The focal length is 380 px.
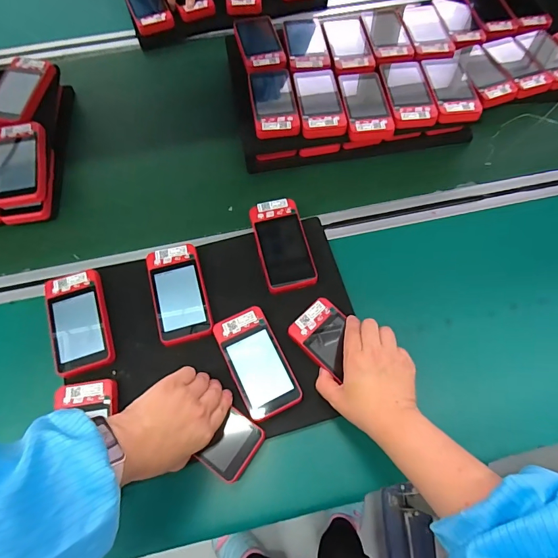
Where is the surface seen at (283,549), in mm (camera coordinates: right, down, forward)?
(12, 681, 965)

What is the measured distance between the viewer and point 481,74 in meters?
0.583

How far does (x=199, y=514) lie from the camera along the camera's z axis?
409mm

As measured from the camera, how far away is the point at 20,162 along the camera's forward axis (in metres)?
0.577

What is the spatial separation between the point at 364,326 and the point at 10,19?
0.808 metres

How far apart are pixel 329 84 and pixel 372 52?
0.304 feet

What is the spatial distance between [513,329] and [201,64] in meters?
0.657

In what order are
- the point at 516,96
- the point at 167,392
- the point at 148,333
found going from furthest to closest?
1. the point at 516,96
2. the point at 148,333
3. the point at 167,392

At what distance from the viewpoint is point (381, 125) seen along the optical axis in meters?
0.516

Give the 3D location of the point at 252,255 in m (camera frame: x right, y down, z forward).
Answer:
(-0.036, -0.031, 0.511)

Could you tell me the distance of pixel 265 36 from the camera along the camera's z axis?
582 millimetres

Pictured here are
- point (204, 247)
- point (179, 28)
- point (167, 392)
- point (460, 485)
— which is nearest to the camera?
point (460, 485)

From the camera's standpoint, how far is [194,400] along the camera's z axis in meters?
0.356

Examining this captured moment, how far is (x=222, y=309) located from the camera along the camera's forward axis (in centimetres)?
50.6

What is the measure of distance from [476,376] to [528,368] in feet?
0.189

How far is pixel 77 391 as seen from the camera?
1.373 feet

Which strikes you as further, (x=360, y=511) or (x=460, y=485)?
(x=360, y=511)

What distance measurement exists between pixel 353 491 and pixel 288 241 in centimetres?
29.8

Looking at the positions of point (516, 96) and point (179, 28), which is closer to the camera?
point (516, 96)

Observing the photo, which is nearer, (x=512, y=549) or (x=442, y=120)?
(x=512, y=549)

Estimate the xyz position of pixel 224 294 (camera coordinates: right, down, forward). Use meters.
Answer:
(-0.073, 0.021, 0.508)

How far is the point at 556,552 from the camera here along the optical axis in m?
0.232

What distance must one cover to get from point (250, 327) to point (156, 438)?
0.529ft
